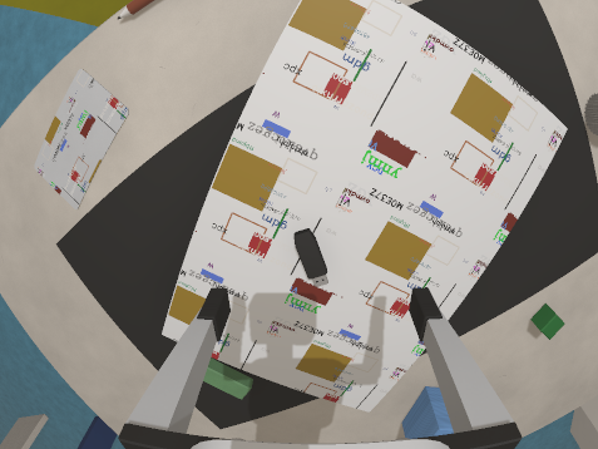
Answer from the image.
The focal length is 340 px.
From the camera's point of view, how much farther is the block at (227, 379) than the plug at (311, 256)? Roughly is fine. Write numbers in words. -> Six centimetres
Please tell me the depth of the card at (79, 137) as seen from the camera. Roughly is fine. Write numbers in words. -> Nineteen centimetres
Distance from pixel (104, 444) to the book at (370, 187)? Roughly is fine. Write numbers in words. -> Two hundred six centimetres
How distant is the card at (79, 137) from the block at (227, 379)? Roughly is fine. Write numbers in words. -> Twenty-one centimetres
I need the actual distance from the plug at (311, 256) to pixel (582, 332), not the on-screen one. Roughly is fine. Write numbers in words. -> Twenty-eight centimetres
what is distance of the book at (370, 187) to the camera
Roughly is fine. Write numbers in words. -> Seventeen centimetres
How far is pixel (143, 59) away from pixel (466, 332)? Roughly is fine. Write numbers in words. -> Thirty centimetres
